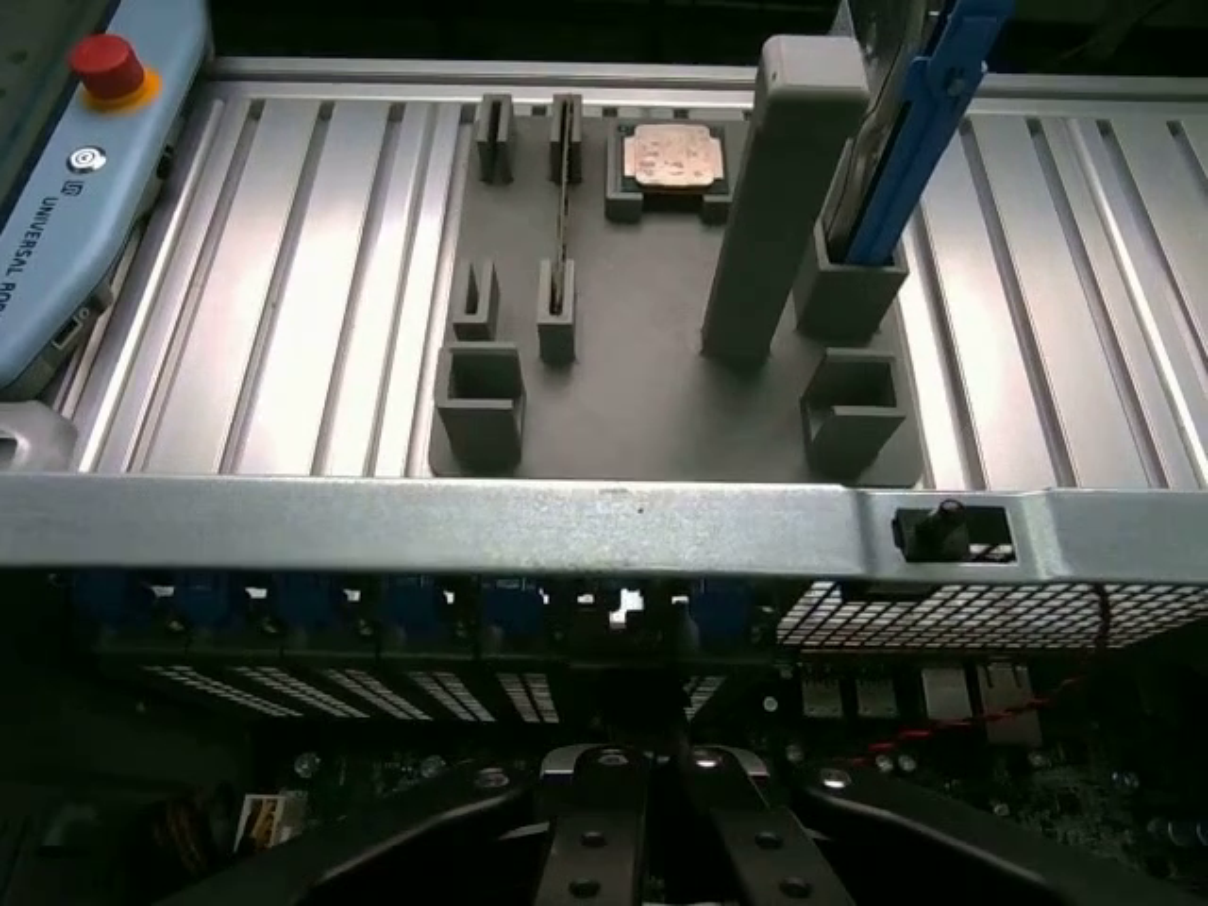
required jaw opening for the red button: 2.8 cm
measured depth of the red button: 34.9 cm
